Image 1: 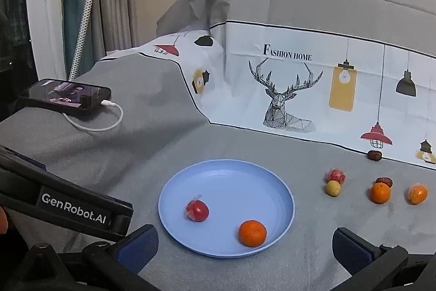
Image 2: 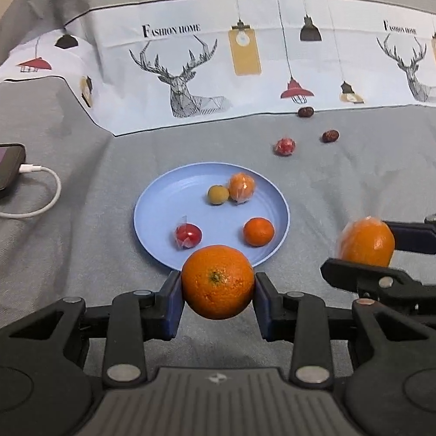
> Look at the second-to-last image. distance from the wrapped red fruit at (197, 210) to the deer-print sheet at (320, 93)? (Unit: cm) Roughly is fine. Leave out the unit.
44
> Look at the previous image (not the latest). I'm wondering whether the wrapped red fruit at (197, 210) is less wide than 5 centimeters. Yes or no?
yes
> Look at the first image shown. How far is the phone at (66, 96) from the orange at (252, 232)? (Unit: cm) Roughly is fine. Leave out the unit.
34
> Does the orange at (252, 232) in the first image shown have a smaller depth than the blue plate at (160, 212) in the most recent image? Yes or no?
yes
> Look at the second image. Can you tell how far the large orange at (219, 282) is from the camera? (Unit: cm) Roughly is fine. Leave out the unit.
13
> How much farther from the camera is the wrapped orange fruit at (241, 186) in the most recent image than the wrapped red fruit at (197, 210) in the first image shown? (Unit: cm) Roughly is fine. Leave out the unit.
6
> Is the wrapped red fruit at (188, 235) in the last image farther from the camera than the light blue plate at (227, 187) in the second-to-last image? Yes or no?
no
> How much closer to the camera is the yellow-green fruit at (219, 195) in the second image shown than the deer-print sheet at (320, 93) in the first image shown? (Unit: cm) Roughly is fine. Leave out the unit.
19
